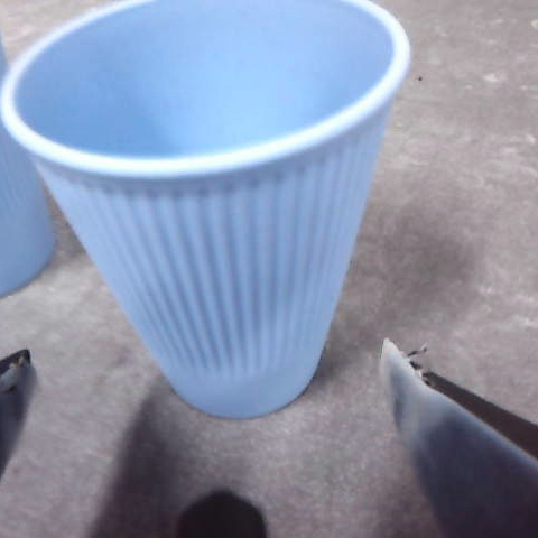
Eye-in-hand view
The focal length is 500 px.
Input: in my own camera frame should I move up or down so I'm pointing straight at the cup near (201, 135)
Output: up
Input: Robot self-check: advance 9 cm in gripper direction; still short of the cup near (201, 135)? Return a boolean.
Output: false
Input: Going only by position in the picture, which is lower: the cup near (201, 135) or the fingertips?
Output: the fingertips
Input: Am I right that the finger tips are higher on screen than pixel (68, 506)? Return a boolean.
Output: true
